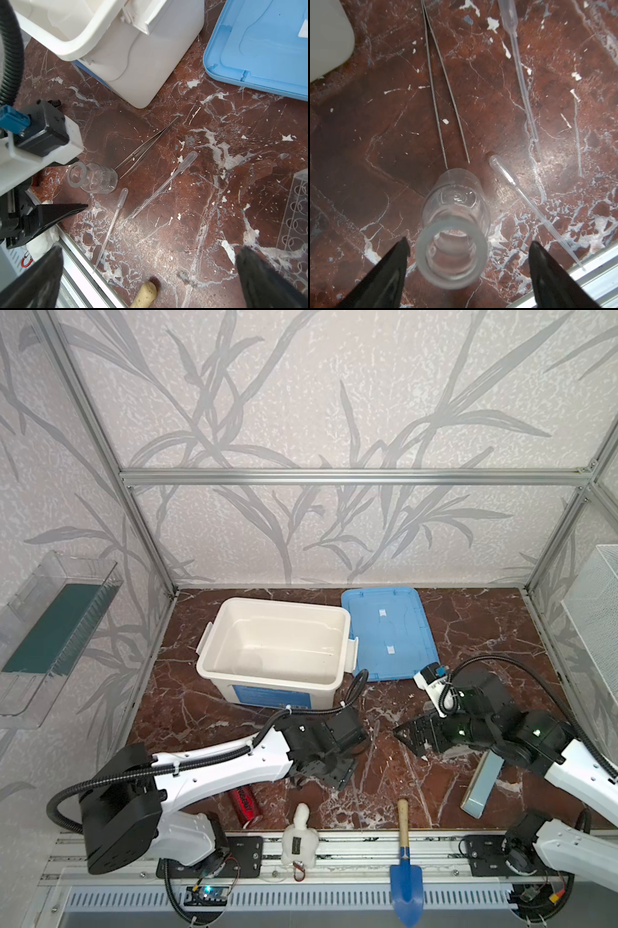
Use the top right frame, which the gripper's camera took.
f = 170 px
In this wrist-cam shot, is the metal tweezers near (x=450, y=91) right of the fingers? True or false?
false
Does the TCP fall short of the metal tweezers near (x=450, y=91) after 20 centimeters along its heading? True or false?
false
